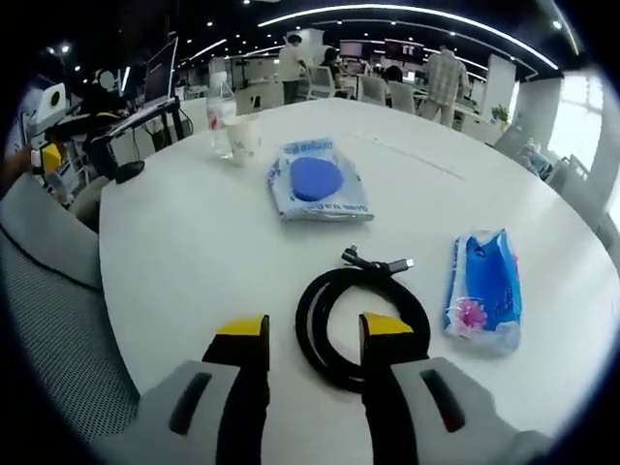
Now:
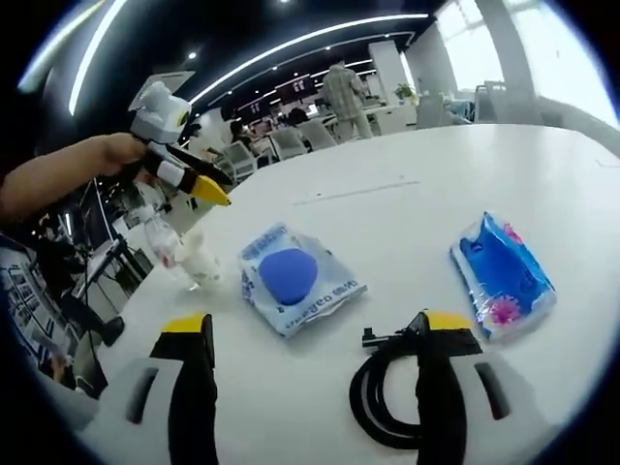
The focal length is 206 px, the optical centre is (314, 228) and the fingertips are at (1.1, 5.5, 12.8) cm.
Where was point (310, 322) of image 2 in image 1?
[312, 214]
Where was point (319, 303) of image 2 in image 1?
[327, 206]
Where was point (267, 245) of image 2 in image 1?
[310, 150]
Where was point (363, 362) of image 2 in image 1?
[332, 269]
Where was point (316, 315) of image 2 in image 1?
[319, 212]
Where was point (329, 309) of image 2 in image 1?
[333, 215]
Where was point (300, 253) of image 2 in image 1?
[334, 168]
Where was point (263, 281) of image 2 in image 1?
[290, 173]
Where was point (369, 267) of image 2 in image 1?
[384, 208]
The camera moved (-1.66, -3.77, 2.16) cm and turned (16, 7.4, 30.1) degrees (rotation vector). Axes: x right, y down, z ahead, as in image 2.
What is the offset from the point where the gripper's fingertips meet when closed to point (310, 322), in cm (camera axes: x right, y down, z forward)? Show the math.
In image 1: (312, 214)
Lens distortion: too large to triangulate
Estimated depth ≈ 20.4 cm
Right of the camera ≈ -0.4 cm
Down from the camera ≈ 10.0 cm
Offset = (right, down, depth) − fingertips = (-0.4, 10.0, 20.4) − (1.1, 5.5, 12.8) = (-1.5, 4.5, 7.6) cm
Between the fingers? no
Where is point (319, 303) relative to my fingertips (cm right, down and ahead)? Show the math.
In image 1: (327, 206)
Lens distortion: too large to triangulate
Estimated depth ≈ 19.9 cm
Right of the camera ≈ 0.5 cm
Down from the camera ≈ 7.6 cm
Offset = (right, down, depth) − fingertips = (0.5, 7.6, 19.9) − (1.1, 5.5, 12.8) = (-0.6, 2.1, 7.1) cm
Between the fingers? no
